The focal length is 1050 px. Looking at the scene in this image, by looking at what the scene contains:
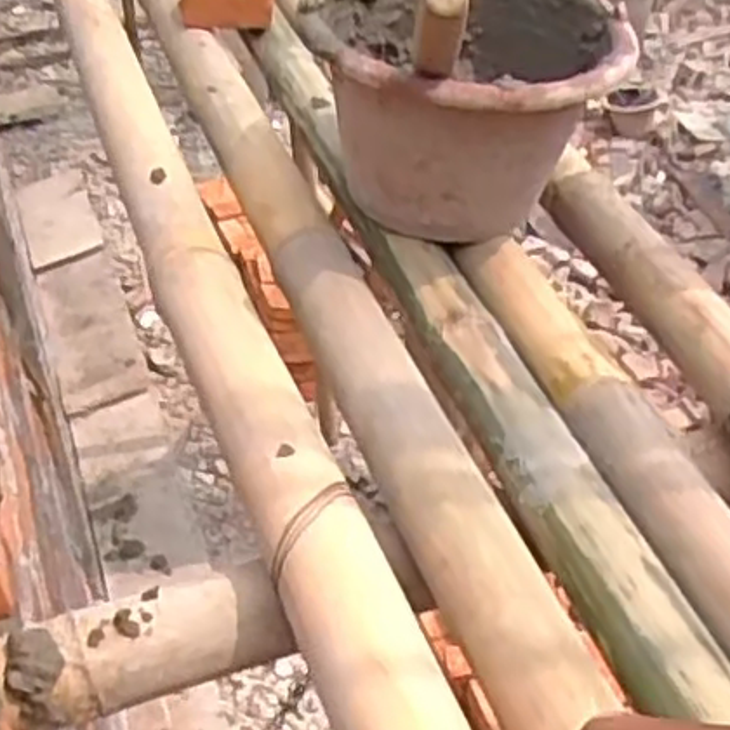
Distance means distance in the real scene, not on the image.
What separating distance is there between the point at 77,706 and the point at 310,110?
567 millimetres

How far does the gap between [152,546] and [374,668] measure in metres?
2.416

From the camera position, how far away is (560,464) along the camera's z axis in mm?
655

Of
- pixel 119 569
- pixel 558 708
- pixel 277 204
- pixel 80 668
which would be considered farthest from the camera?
pixel 119 569

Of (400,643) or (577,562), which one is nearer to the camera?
(400,643)

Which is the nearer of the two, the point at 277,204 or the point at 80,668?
the point at 80,668

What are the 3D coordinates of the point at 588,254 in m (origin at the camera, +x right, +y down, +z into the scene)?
(0.186, -0.092, 0.878)

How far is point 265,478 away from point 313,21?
0.326m

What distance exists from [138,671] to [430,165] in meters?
0.380

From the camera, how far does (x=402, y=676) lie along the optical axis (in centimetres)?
53.7

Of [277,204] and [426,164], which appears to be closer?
[426,164]

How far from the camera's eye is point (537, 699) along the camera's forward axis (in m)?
0.532

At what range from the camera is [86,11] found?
110.2 centimetres

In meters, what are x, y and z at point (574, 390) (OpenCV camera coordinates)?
(0.140, 0.016, 0.711)

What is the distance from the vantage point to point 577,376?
0.718 metres

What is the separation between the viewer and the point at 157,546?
287.0cm

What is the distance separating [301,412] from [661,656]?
25.1 cm

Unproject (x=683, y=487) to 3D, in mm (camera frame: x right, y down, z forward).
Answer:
(192, 73, 645)

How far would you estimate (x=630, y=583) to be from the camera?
23.38 inches

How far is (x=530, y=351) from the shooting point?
741mm

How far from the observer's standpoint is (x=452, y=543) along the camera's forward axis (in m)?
0.602

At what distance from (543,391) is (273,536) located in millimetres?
208

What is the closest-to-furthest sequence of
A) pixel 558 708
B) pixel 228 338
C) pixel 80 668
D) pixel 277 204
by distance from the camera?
1. pixel 558 708
2. pixel 80 668
3. pixel 228 338
4. pixel 277 204
